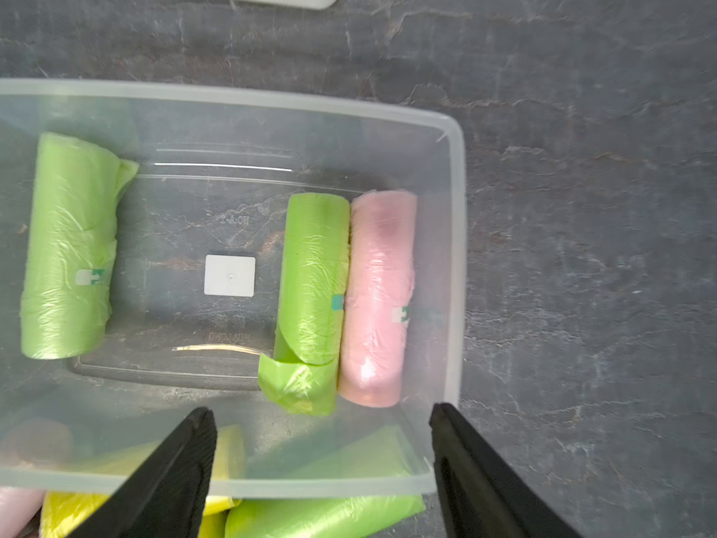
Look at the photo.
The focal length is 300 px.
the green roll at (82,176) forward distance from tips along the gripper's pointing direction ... 15 cm
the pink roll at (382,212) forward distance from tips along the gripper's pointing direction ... 14 cm
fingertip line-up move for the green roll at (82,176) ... Left by 17 cm, then up by 4 cm
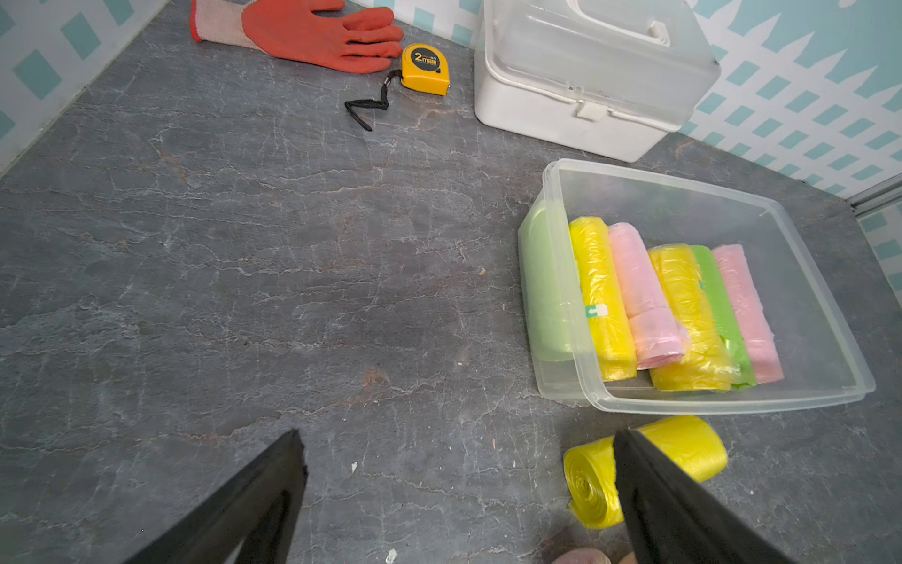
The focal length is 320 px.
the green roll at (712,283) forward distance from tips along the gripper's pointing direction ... 23 cm
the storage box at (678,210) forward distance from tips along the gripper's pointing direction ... 27 cm
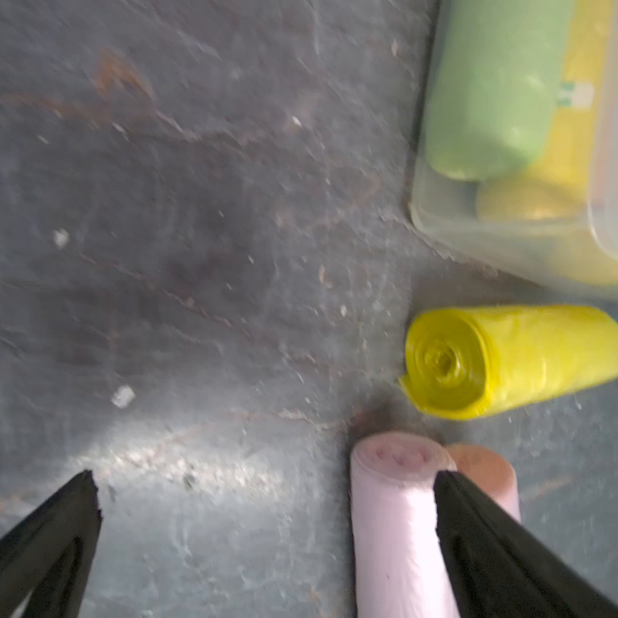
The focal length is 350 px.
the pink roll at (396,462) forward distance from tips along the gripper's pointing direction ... 5 cm
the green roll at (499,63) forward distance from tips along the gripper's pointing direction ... 11 cm
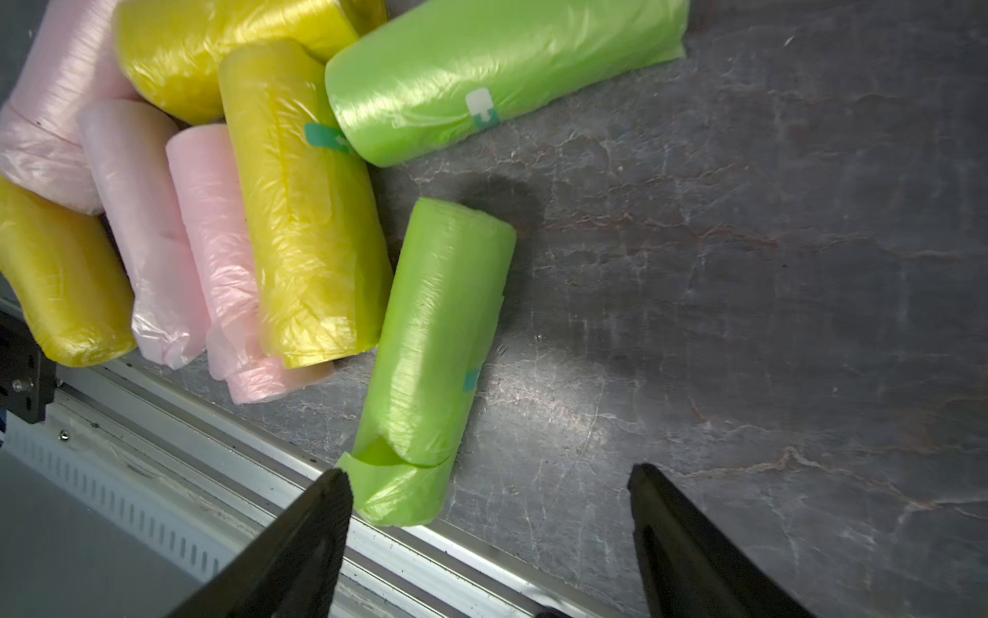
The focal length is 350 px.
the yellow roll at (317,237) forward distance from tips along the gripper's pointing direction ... 9 cm
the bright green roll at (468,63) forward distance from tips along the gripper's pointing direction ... 10 cm
